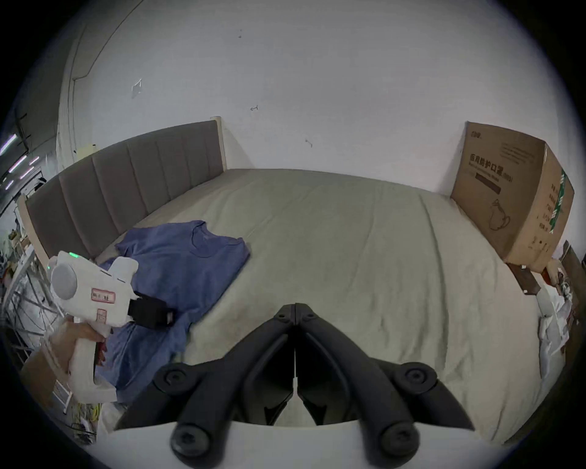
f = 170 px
Give me the depth of the surface at column 150, row 293. No need to be exact. Tell me briefly.
I'd say 11 inches.

how far is the surface at column 156, row 201 from the surface at column 161, row 282 in real life
No need to be exact. Tell me briefly.
It's about 21 inches.

Camera-to-surface at column 436, row 190 range? No need to be exact. Tell me briefly.
Estimated at 31 inches.

Which is at a greater distance from the camera, the surface at column 161, row 282 or the surface at column 365, row 145? Tell me briefly.
That would be the surface at column 365, row 145.

